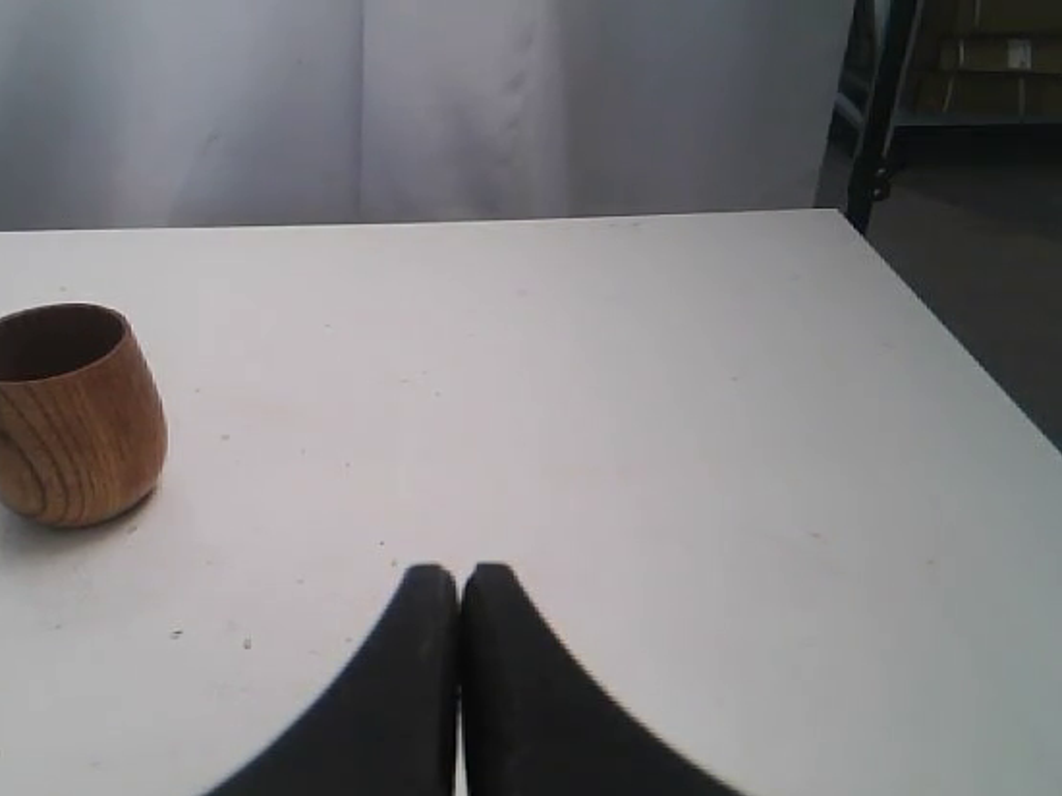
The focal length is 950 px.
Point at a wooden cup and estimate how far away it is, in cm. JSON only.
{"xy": [62, 414], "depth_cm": 38.0}
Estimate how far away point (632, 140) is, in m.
0.858
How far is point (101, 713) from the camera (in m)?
0.340
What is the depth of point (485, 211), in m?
0.867
